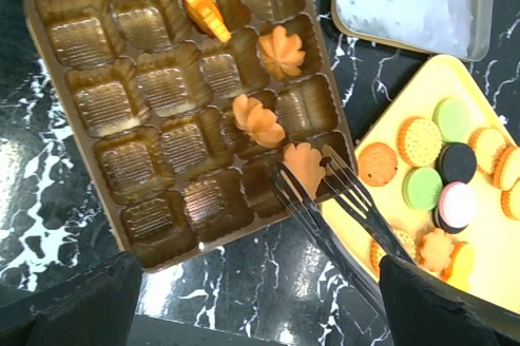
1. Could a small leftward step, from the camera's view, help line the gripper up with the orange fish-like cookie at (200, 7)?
yes
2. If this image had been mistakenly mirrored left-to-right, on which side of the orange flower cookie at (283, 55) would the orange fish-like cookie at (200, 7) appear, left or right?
right
